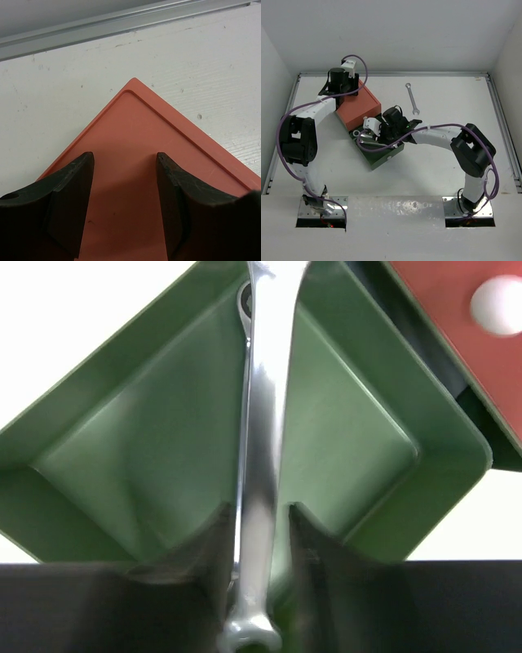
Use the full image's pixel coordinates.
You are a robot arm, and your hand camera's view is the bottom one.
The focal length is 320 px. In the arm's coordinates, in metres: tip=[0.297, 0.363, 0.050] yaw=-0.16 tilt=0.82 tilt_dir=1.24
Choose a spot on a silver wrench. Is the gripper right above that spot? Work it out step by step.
Silver wrench: pixel (262, 417)
Going straight down, the gripper lands at: (260, 509)
Gap right in the image ≈ -0.006 m
Gap up in the image ≈ 0.039 m
Image right, in the arm's axes = (cos(yaw), sin(yaw)) = (cos(-0.16), sin(-0.16)) = (0.987, -0.159)
Image up, in the arm's axes = (-sin(yaw), cos(yaw)) = (0.159, 0.987)
Move = gap right * image right + gap up * image up = -0.006 * (0.987, -0.159) + 0.039 * (0.159, 0.987) = (0.000, 0.039) m
Target = tip + move = (0.297, 0.363) + (0.000, 0.039) = (0.297, 0.402) m
Length of the move = sqrt(0.000^2 + 0.039^2) = 0.039 m
Lined up (within 0.02 m)? 0.039 >= 0.02, so no
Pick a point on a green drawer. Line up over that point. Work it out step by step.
Green drawer: pixel (123, 432)
Going straight down, the gripper lands at: (260, 509)
Gap right in the image ≈ -0.073 m
Gap up in the image ≈ 0.038 m
Image right, in the arm's axes = (cos(yaw), sin(yaw)) = (cos(-0.16), sin(-0.16)) = (0.987, -0.159)
Image up, in the arm's axes = (-sin(yaw), cos(yaw)) = (0.159, 0.987)
Move = gap right * image right + gap up * image up = -0.073 * (0.987, -0.159) + 0.038 * (0.159, 0.987) = (-0.066, 0.049) m
Target = tip + move = (0.297, 0.363) + (-0.066, 0.049) = (0.231, 0.412) m
Length of the move = sqrt((-0.066)^2 + 0.049^2) = 0.082 m
Lined up already (within 0.02 m)? 0.082 >= 0.02, so no
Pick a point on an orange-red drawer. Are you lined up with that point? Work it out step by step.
Orange-red drawer: pixel (444, 335)
Going straight down, the gripper lands at: (260, 509)
Gap right in the image ≈ 0.078 m
Gap up in the image ≈ 0.077 m
Image right, in the arm's axes = (cos(yaw), sin(yaw)) = (cos(-0.16), sin(-0.16)) = (0.987, -0.159)
Image up, in the arm's axes = (-sin(yaw), cos(yaw)) = (0.159, 0.987)
Move = gap right * image right + gap up * image up = 0.078 * (0.987, -0.159) + 0.077 * (0.159, 0.987) = (0.089, 0.064) m
Target = tip + move = (0.297, 0.363) + (0.089, 0.064) = (0.386, 0.427) m
Length of the move = sqrt(0.089^2 + 0.064^2) = 0.110 m
Lined up (within 0.02 m)? 0.110 >= 0.02, so no
